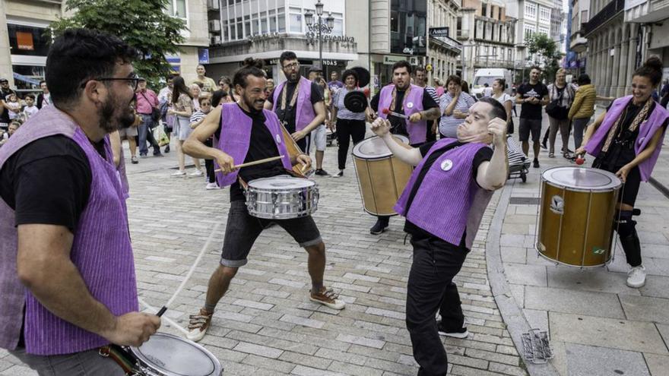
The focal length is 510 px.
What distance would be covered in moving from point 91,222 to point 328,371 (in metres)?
2.14

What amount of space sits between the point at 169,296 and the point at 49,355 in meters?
2.99

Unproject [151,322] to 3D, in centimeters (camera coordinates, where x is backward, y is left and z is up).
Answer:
(-173, 62, -46)

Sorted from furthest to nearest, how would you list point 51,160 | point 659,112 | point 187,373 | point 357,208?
point 357,208
point 659,112
point 187,373
point 51,160

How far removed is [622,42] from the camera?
30344 millimetres

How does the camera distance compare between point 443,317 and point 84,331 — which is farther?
point 443,317

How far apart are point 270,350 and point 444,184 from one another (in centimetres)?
172

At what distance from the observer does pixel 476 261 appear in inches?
210

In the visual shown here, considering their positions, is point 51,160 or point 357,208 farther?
point 357,208

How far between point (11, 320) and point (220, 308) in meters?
2.72

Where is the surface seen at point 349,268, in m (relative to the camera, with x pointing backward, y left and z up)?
(-5.15, -0.15, -0.81)

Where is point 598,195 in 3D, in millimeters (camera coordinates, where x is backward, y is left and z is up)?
(-4125, -2129, -61)

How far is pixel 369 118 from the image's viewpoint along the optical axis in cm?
549

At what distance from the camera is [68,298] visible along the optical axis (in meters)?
1.52

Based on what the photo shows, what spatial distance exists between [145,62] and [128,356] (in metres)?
20.8

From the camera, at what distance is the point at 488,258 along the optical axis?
5.32 m

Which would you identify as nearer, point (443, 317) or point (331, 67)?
point (443, 317)

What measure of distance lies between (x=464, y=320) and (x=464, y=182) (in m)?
1.55

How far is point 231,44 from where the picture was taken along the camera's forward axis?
42.2 m

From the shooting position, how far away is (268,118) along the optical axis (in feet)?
13.2

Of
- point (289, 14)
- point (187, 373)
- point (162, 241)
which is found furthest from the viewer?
point (289, 14)

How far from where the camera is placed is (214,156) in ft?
11.8

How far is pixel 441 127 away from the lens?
8.78 meters
